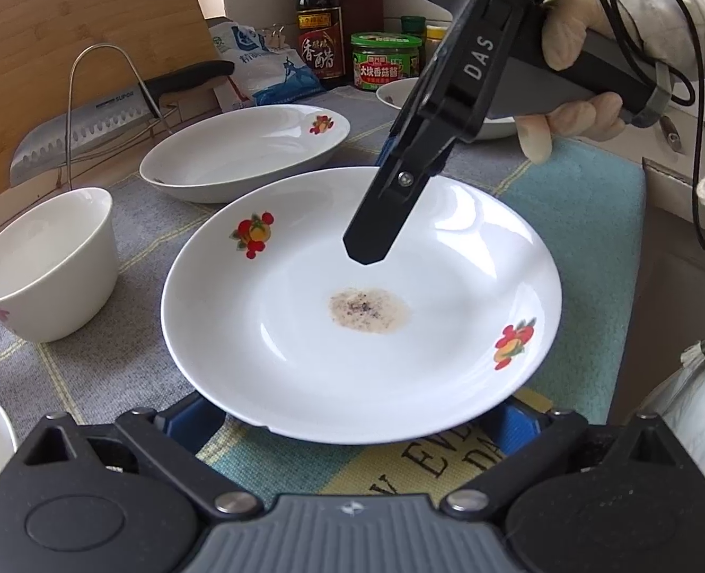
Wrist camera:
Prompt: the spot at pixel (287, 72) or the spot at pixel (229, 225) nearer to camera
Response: The spot at pixel (229, 225), I think.

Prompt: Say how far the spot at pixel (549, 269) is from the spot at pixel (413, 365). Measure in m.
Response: Somewhere around 0.076 metres.

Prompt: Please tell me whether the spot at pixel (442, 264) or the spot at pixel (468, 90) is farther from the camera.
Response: It would be the spot at pixel (442, 264).

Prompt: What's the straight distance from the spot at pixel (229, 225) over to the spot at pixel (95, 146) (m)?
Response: Close to 0.266 metres.

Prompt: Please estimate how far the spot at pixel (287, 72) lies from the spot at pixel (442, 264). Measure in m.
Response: Looks like 0.398 metres.

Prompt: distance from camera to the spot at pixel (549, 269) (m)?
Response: About 0.164 metres.

